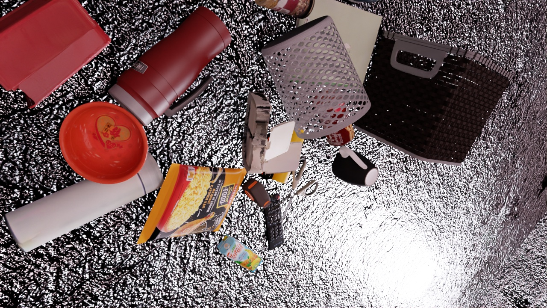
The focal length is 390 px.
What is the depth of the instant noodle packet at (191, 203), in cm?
75.7
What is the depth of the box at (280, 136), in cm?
73.5
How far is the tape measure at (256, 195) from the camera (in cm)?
85.4
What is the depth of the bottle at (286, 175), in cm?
88.1
